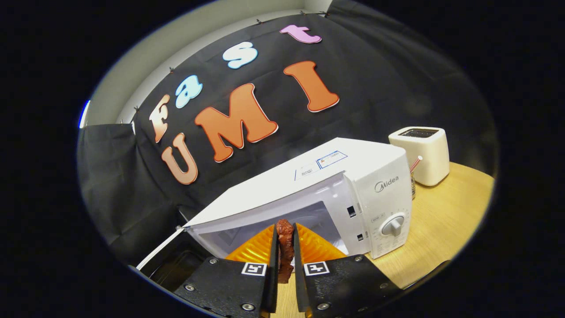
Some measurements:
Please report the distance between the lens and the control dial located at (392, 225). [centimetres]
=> In this image, the depth of the control dial located at (392, 225) is roughly 12.5 centimetres.
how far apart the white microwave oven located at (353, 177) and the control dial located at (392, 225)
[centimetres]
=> The direct distance between the white microwave oven located at (353, 177) and the control dial located at (392, 225) works out to 10.6 centimetres.
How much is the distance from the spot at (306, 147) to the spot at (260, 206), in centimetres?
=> Between the spot at (306, 147) and the spot at (260, 206), the distance is 43.3 centimetres.
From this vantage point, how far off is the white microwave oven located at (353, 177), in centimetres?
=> Measured from the camera, the white microwave oven located at (353, 177) is 12.9 centimetres away.
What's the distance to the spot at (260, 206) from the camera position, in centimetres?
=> By my estimate, the spot at (260, 206) is 17.6 centimetres from the camera.
